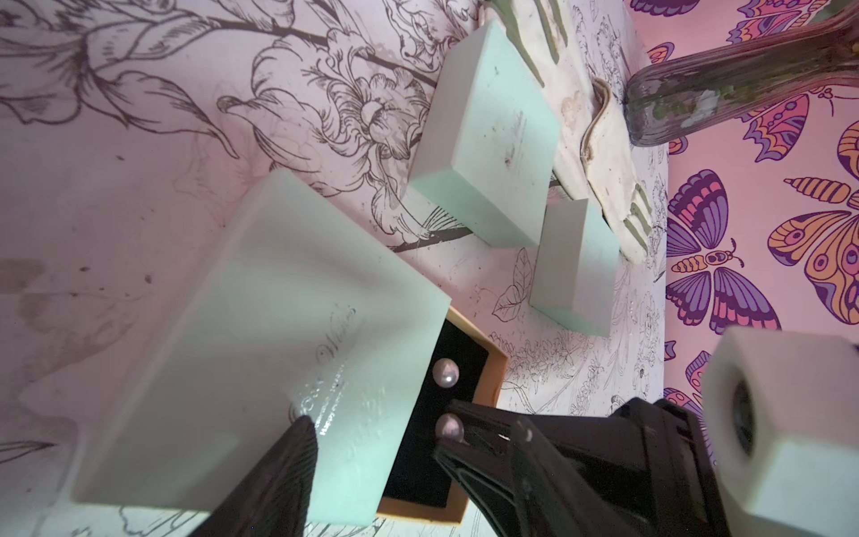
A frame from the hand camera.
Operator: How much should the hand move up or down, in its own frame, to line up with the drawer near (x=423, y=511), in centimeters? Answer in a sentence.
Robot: For the arm to point straight at the drawer near (x=423, y=511), its up/down shift in the tool frame is 8 cm down.
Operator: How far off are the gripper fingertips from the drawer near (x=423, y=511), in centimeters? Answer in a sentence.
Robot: Measured at the fingertips, my distance to the drawer near (x=423, y=511) is 8 cm.
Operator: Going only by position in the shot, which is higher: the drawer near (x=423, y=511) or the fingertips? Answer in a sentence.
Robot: The fingertips are higher in the shot.
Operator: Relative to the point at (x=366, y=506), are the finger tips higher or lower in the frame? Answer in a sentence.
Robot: In the frame, the finger tips appear higher than the point at (x=366, y=506).
